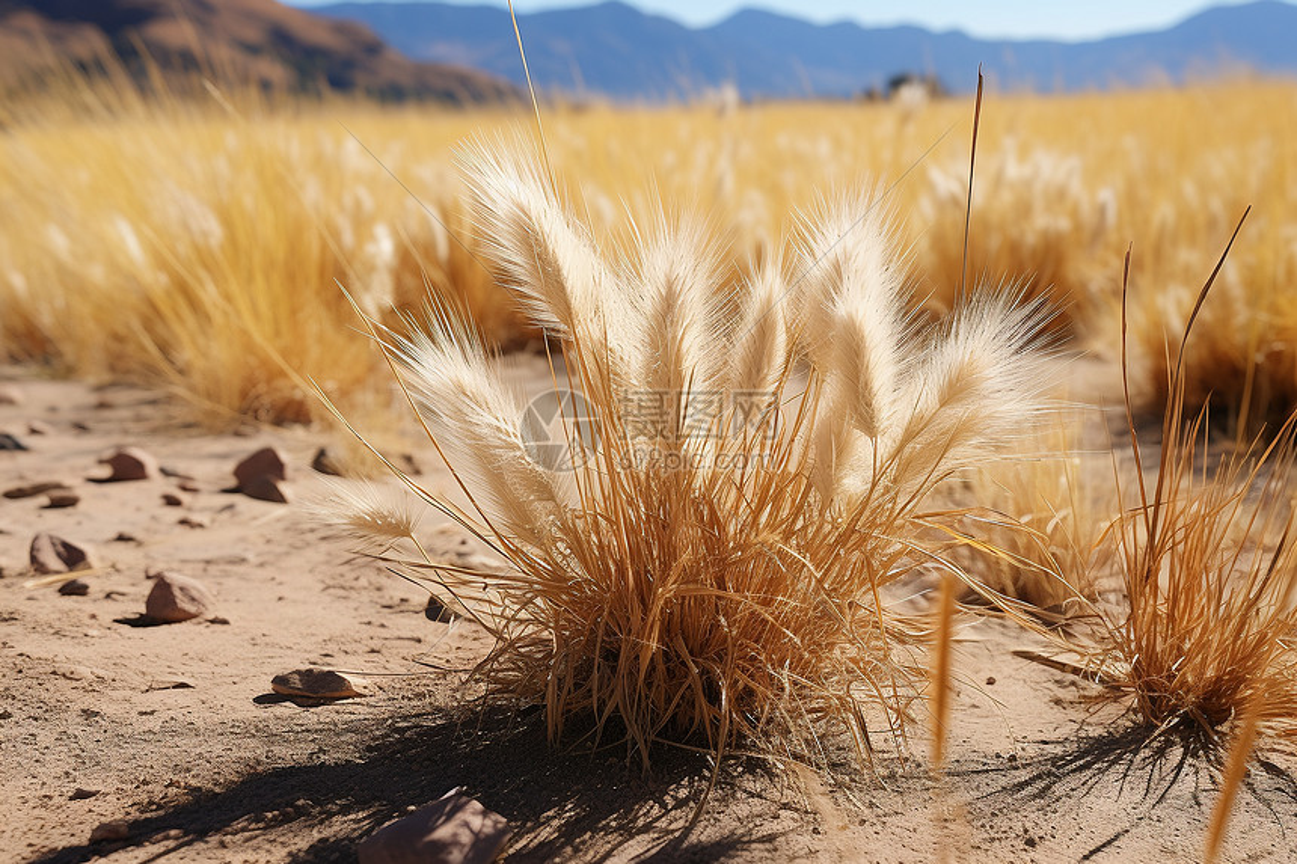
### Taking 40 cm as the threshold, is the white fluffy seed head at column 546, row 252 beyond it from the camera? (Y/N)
Y

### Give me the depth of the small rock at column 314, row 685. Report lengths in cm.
About 89.6 cm from the camera.

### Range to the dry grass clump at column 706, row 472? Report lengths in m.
0.818 m or so.

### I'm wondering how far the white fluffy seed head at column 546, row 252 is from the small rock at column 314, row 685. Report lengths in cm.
It's about 35.3 cm.

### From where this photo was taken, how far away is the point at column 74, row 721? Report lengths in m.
About 0.859 m from the camera.

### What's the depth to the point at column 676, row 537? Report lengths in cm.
About 80.1 cm from the camera.

